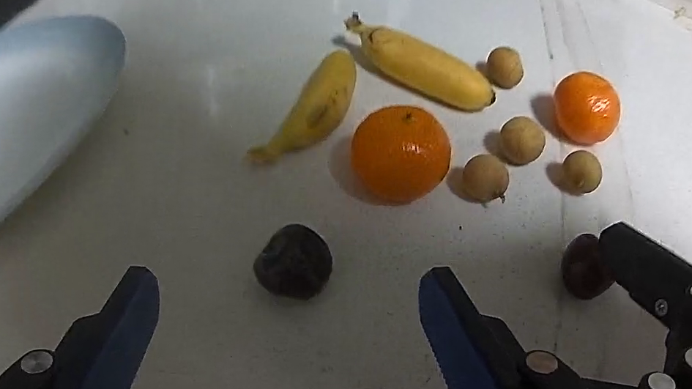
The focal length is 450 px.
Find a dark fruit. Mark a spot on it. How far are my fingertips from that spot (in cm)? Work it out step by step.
Where the fingertips would meet: pixel (287, 273), depth ≈ 13.1 cm
Dark fruit: pixel (295, 265), depth ≈ 16.5 cm
Forward = object depth - fingertip depth = 16.5 - 13.1 = 3.4 cm
Right of the fingertips ≈ 0.3 cm
Down from the fingertips ≈ 0.6 cm
Distance = √(forward² + right² + down²) = √(3.4² + 0.3² + 0.6²) = 3.5 cm
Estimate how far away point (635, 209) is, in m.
0.199
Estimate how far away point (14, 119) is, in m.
0.260
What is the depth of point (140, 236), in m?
0.200
